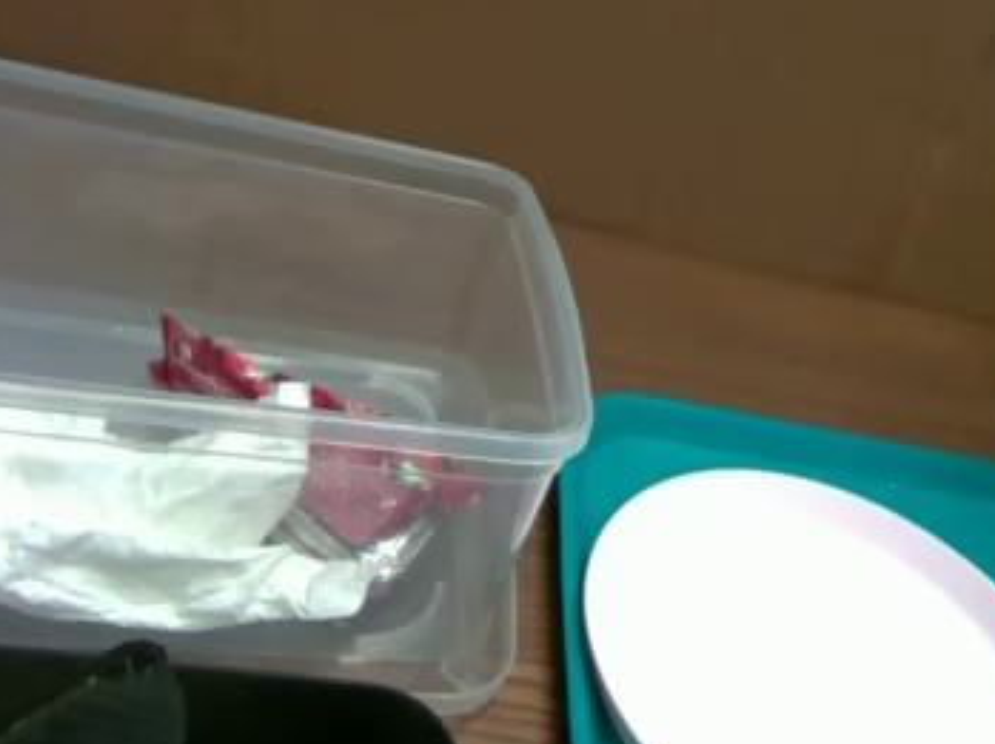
To be level with the white tissue, the gripper must still advance 5.2in.
Seen from the wrist camera, the white tissue is offset from the fingertips by 5.9in left.
